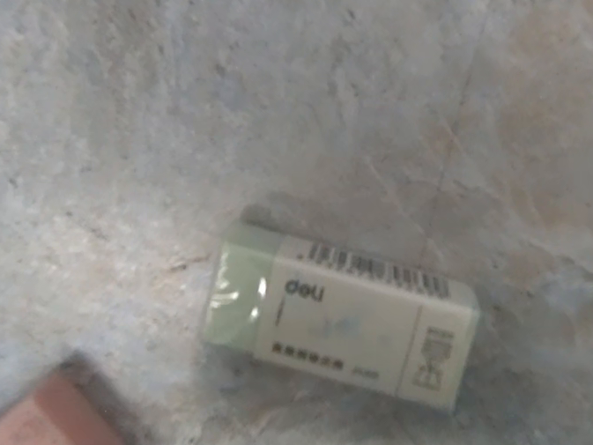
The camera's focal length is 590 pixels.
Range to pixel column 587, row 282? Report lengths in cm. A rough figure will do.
10 cm
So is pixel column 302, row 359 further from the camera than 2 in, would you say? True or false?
true
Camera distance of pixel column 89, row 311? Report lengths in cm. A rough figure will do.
12 cm
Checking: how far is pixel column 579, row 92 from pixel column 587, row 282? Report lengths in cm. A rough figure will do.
3 cm
